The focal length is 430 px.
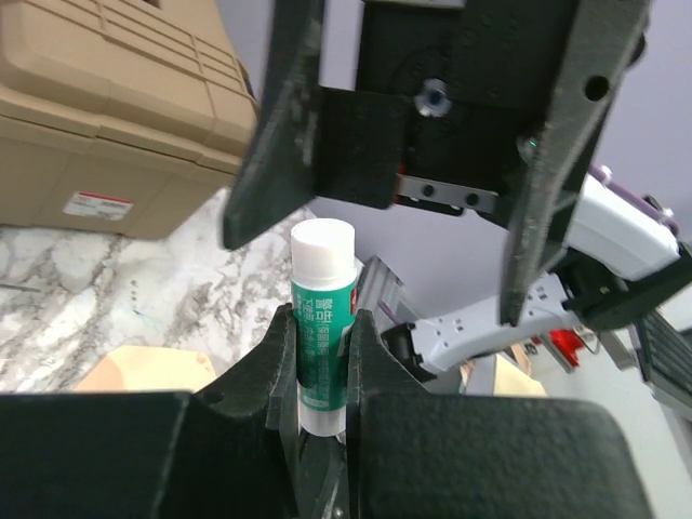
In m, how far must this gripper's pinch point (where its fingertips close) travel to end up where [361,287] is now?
0.67

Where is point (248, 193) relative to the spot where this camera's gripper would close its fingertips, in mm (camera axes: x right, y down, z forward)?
(-27, -43, -7)

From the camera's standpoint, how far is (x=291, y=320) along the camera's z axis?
123 millimetres

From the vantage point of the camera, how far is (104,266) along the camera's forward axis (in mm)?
466

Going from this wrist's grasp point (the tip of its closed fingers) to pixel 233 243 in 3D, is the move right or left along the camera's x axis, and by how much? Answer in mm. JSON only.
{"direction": "left", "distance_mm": 32}

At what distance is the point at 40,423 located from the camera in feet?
0.10

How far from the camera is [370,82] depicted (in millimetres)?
191

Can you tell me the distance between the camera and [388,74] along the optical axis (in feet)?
0.62

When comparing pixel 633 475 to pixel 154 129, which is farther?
pixel 154 129

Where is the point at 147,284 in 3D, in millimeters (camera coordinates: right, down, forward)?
(-237, 24, 494)

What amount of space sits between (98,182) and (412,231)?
575 mm

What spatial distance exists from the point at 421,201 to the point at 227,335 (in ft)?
1.34

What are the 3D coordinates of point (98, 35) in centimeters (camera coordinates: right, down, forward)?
(-19.1, -17.5, 32.0)

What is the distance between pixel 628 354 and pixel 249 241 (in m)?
0.84

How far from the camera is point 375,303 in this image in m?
0.81

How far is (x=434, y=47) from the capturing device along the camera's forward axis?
0.18 meters

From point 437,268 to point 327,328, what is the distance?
2.537 ft

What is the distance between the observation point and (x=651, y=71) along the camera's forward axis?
57.6cm

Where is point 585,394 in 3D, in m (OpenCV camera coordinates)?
(1.459, 0.800, 2.597)

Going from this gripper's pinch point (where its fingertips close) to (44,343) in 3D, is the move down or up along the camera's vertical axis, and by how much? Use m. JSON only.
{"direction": "down", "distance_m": 0.054}

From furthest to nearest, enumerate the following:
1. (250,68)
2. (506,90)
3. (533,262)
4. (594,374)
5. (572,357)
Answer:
(594,374), (572,357), (250,68), (506,90), (533,262)

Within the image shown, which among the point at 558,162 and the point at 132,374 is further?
the point at 132,374

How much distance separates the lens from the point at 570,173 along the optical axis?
155mm

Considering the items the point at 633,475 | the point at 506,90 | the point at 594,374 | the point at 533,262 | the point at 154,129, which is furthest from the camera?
the point at 594,374

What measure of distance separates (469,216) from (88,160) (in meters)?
0.63

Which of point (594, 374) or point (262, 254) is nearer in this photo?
point (262, 254)

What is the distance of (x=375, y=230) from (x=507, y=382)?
18.37 inches
